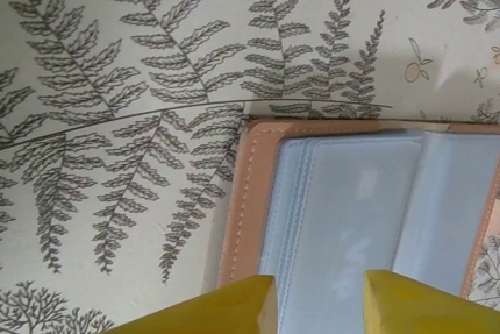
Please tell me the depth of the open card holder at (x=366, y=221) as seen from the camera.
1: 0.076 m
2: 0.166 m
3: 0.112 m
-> 2: 0.166 m
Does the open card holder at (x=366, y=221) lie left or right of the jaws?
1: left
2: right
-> 2: right
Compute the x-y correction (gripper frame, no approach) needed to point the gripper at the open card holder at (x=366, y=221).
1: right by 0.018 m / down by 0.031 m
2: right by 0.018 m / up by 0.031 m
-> 1: right by 0.018 m / down by 0.031 m
